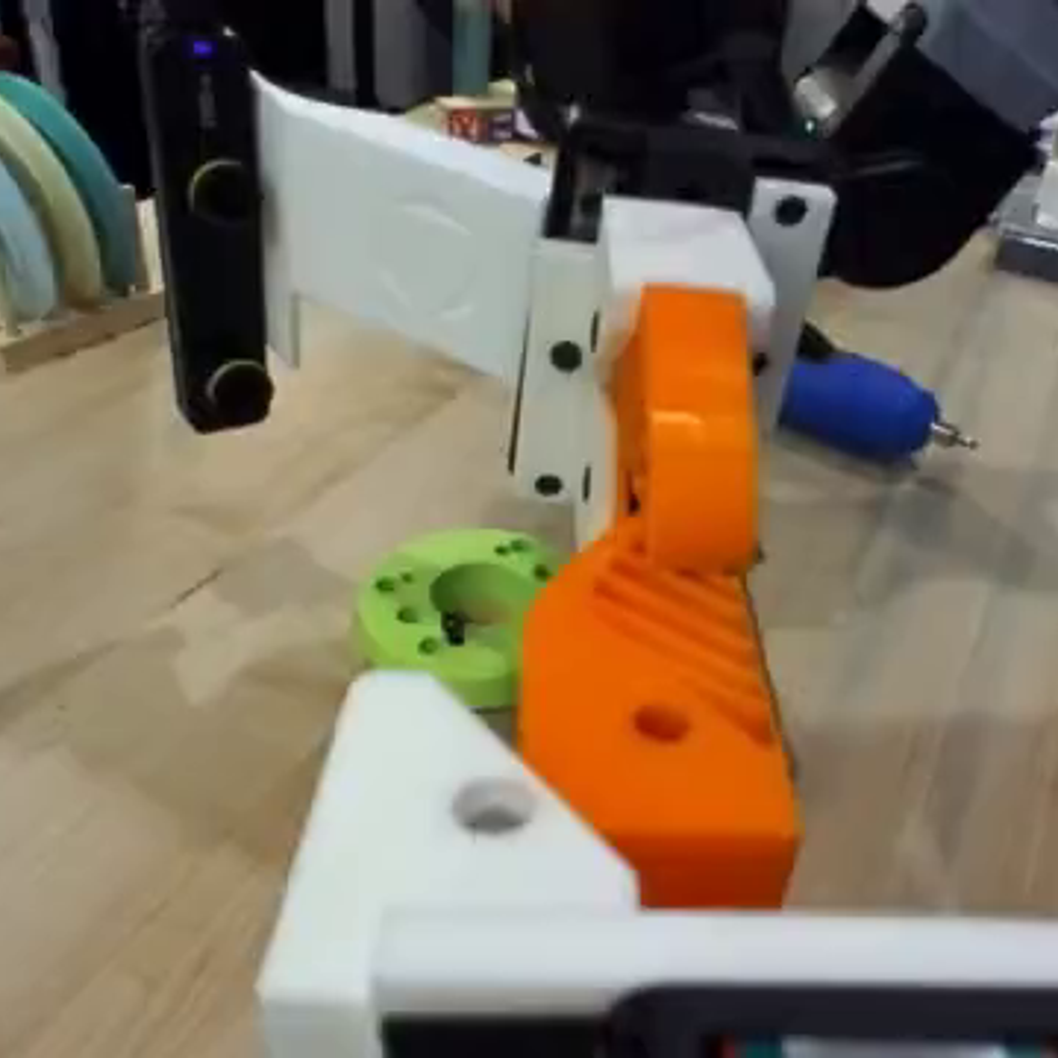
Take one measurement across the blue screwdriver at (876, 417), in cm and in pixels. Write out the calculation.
Actual size ≈ 4.6 cm
Edges: (858, 455), (899, 371)
Size in pixels = sqrt((899 - 858)^2 + (455 - 371)^2) = 93 px
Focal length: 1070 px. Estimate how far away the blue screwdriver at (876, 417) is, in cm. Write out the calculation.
Distance from the camera = focal length * actual size / size in pixels = 1070 * 4.6 / 93 = 52.9 cm
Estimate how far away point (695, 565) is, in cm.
18.5
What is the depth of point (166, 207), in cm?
30.4
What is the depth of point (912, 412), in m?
0.528
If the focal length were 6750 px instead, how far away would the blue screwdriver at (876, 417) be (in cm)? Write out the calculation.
Distance from the camera = focal length * actual size / size in pixels = 6750 * 4.6 / 93 = 333.9 cm
